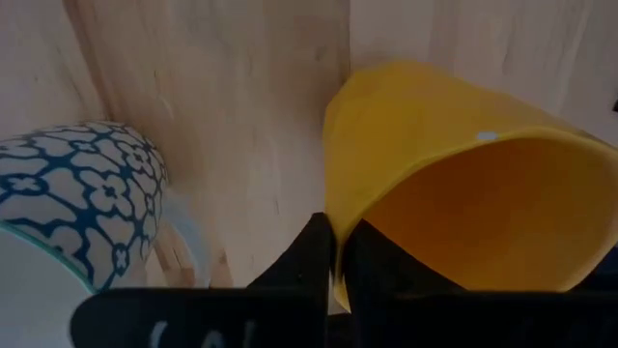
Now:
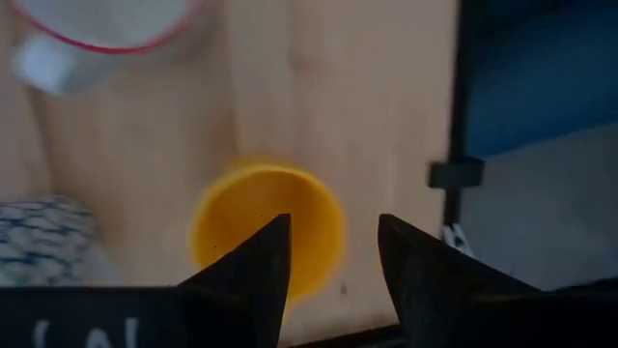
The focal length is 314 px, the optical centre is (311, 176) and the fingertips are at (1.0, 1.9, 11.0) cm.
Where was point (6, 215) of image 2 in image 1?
[46, 149]
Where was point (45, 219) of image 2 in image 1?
[100, 156]
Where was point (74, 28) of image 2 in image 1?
out of view
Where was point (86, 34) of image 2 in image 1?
out of view
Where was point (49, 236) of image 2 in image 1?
[107, 181]
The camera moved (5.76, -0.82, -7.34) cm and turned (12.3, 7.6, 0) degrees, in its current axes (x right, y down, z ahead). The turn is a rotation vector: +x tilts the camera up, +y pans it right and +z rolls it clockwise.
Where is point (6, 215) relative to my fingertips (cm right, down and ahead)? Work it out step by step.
Match in image 1: (46, 149)
Lens distortion: small
Without the rotation = (46, 149) rotated by (-12.3, -7.6, 0) degrees = (-36, 218)
Shift in x = -36 - 6 = -42 px
Pixels from centre = -36 - 311 = -347 px
Depth = (focal length * move right - pixels from centre * move ahead) / shift = (314 * 5.76 - (-347) * (-7.34)) / (-42) = (1808.64 - 2546.98) / (-42) = -738.34 / (-42) = 17.6 cm
Right of the camera: about -17.3 cm
Down from the camera: about 2.2 cm
Offset = (right, down, depth) - fingertips = (-17.3, 2.2, 17.6) - (1.0, 1.9, 11.0) = (-18.3, 0.3, 6.6) cm
Between the fingers? no
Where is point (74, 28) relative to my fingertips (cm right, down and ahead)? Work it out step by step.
Match in image 1: out of view, so can't triangulate
Depth by eye: about 12.4 cm
Right of the camera: about -9.5 cm
Down from the camera: about -5.9 cm
Offset = (right, down, depth) - fingertips = (-9.5, -5.9, 12.4) - (1.0, 1.9, 11.0) = (-10.5, -7.8, 1.4) cm
Between the fingers? no
